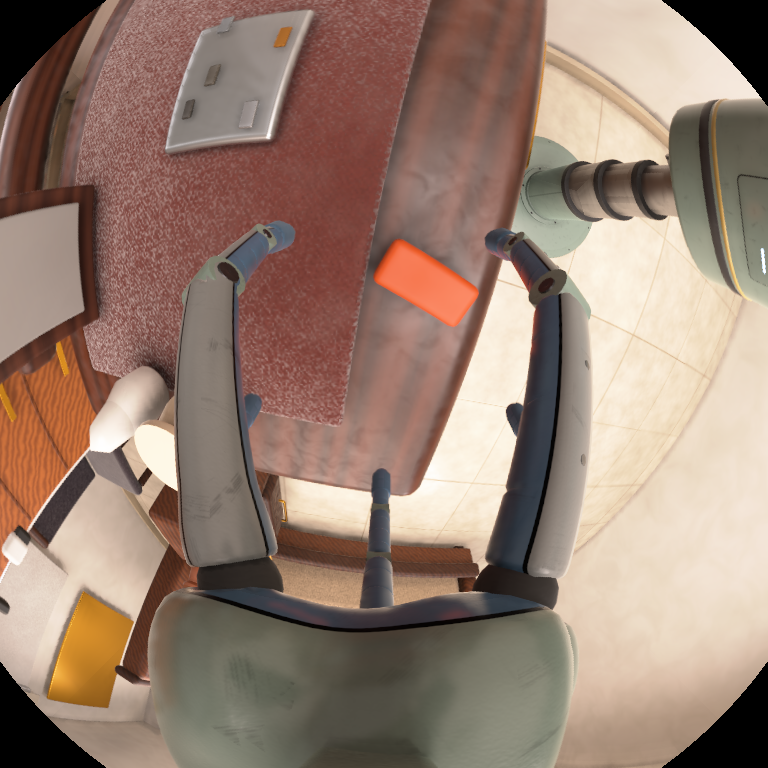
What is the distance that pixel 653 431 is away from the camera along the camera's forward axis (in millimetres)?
1509

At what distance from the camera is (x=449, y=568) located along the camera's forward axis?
72.34 inches

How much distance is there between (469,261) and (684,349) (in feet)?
7.029

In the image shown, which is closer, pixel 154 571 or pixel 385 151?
pixel 385 151

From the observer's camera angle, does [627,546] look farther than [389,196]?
Yes

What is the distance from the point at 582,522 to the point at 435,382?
9.529 feet

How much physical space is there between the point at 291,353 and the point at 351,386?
3.40 inches

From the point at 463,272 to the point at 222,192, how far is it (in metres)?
0.269

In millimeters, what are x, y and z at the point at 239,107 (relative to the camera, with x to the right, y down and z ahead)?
(-138, -264, 154)

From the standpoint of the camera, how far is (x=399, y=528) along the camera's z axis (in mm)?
1983

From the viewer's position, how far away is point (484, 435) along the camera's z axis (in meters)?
1.492

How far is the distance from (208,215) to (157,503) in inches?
62.13

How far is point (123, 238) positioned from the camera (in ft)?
0.727

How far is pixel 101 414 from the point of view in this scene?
0.213 m

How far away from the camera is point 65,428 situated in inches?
24.21

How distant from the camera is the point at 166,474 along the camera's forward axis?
25.5 cm

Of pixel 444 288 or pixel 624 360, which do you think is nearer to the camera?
pixel 444 288

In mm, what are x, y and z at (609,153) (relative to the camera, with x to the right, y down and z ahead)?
(1027, -1050, 694)

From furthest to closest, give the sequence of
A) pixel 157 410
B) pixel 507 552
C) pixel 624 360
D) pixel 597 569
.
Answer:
pixel 597 569
pixel 624 360
pixel 157 410
pixel 507 552

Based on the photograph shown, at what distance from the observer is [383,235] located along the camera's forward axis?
26.1 centimetres

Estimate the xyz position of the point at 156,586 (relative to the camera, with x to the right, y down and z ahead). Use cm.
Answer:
(-154.1, 137.2, 113.8)

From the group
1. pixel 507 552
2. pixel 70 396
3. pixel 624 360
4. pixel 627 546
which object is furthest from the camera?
pixel 627 546

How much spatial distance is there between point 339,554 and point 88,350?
204.6 centimetres
